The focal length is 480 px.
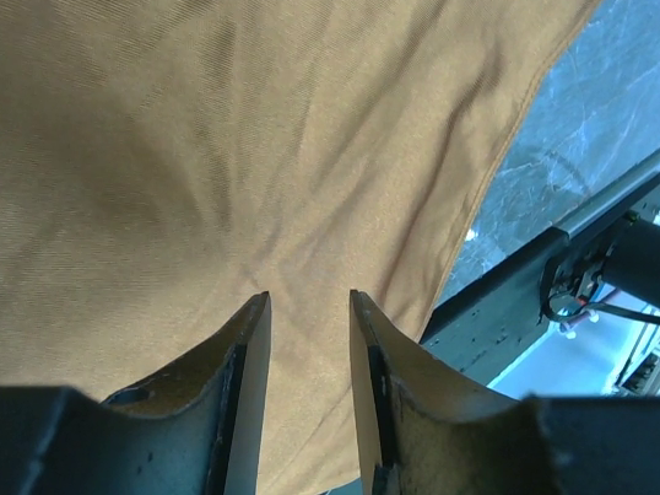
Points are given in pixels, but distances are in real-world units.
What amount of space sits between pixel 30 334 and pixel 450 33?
0.588 feet

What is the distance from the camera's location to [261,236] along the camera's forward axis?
172 millimetres

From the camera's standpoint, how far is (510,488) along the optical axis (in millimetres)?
38

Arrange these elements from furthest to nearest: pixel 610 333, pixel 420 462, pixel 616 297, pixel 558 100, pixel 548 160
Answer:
pixel 610 333, pixel 616 297, pixel 548 160, pixel 558 100, pixel 420 462

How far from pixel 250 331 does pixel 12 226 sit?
6.6cm

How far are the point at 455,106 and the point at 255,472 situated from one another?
0.548 feet

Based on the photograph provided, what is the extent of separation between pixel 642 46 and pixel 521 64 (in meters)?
0.142

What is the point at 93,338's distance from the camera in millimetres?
145

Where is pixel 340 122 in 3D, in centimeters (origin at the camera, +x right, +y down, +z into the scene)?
(0.4, -4.5, 17.1)

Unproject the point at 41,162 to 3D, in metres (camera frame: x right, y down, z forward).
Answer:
(-0.070, -0.021, 0.114)

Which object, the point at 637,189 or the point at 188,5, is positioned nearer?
the point at 188,5

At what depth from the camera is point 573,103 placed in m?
0.284

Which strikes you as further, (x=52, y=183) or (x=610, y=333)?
(x=610, y=333)

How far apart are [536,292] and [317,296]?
24.4 centimetres

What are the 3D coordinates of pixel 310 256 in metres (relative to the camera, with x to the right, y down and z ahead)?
(-0.008, 0.003, 0.194)

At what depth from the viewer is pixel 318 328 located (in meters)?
0.219

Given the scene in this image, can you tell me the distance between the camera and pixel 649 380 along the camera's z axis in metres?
1.160

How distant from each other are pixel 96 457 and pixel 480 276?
0.290 m

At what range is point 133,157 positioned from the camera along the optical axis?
0.128 m

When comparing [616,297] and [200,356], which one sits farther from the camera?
[616,297]

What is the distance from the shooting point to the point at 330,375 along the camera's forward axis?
24.3cm

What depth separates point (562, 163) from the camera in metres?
0.313

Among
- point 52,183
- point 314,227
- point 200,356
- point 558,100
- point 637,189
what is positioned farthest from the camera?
point 637,189
